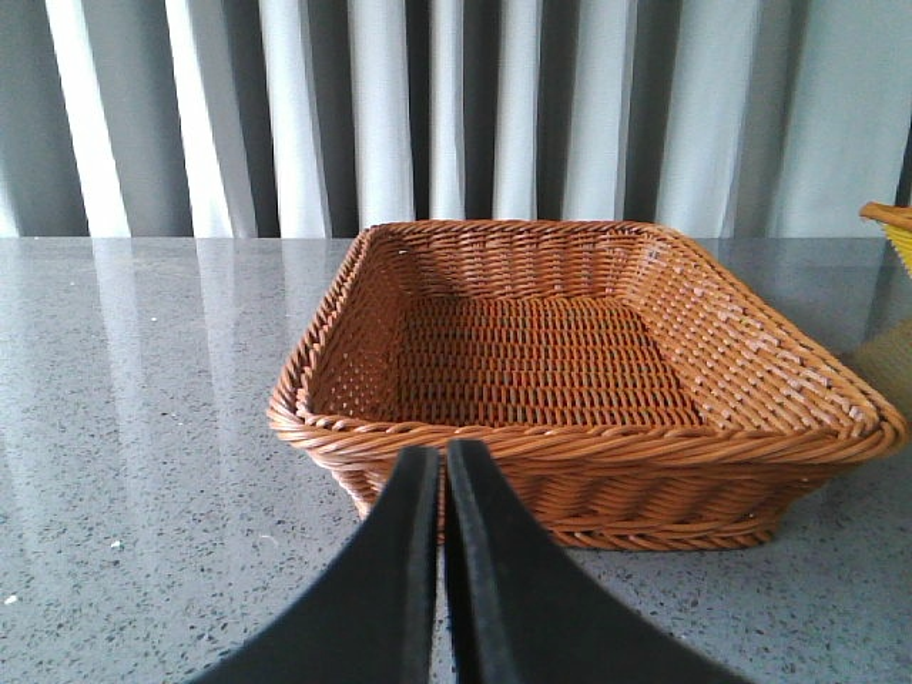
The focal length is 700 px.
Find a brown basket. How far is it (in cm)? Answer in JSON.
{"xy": [650, 406], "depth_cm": 39.6}
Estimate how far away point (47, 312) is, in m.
0.560
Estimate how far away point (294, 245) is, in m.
0.739
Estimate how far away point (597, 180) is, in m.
0.759
